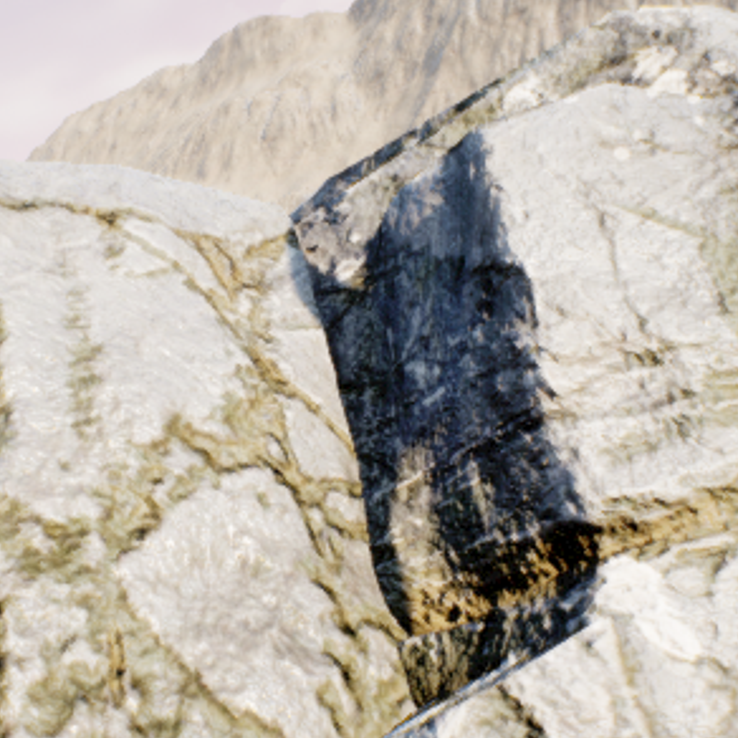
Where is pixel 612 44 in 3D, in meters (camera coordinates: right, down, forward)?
(1.92, -2.63, 6.85)

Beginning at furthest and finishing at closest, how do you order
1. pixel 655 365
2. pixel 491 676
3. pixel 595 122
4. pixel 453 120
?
pixel 453 120, pixel 595 122, pixel 655 365, pixel 491 676

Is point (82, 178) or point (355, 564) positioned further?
point (82, 178)

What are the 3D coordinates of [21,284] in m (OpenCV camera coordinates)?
(-2.29, -0.56, 5.05)

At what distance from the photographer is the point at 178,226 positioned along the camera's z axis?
675 cm

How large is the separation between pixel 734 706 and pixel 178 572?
106 inches

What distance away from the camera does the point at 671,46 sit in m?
6.61

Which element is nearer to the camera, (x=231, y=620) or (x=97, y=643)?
(x=97, y=643)

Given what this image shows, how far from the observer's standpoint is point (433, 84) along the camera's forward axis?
73.7 meters

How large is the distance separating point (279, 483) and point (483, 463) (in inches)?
51.3

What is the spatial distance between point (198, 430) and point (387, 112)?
3043 inches

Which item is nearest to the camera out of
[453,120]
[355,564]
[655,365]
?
[655,365]

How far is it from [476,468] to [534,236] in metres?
1.48

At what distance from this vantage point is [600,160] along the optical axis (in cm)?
554

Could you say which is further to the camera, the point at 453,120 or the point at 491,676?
the point at 453,120

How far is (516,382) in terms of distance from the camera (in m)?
4.82

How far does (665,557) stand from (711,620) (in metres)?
0.37

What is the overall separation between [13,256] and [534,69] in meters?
4.65

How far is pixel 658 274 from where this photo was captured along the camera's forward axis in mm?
5056

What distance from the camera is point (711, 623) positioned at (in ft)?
12.9

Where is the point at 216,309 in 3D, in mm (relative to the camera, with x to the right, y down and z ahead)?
(-1203, -461, 6126)

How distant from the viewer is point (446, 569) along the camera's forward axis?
16.7 ft

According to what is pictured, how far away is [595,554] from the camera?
435cm
